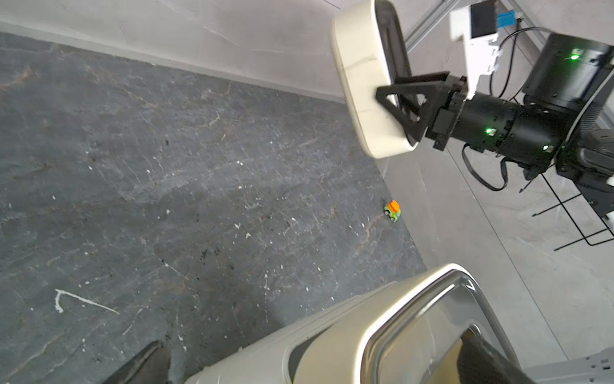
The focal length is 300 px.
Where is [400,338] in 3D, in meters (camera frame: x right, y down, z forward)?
(0.059, 0.086, 0.187)

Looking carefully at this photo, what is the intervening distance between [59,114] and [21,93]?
4.7 centimetres

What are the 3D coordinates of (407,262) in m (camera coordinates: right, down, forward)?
(0.264, 0.171, 0.770)

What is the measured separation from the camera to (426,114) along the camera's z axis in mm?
340

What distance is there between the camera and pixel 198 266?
453 millimetres

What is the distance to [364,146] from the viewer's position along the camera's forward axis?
1.411ft

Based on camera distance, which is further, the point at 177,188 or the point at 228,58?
the point at 228,58

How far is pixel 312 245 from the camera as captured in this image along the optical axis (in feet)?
1.98

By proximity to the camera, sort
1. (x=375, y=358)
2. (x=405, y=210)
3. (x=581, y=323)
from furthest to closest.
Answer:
(x=405, y=210), (x=581, y=323), (x=375, y=358)

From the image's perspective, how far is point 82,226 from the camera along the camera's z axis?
0.39 metres

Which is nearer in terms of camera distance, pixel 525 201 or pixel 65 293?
pixel 65 293

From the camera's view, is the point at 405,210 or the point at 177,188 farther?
the point at 405,210

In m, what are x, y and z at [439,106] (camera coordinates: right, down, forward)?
(0.150, -0.090, 0.331)

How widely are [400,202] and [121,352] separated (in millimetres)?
785

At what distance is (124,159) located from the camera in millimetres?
461

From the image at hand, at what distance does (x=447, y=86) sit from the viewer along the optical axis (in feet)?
1.05

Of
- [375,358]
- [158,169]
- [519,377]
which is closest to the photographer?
[519,377]

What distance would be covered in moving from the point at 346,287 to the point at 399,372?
439mm

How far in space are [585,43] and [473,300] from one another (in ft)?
0.81

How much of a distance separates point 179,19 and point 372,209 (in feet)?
1.92

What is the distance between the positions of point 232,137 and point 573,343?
33.44 inches

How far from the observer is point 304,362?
19.3 cm

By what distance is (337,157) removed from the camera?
2.623ft
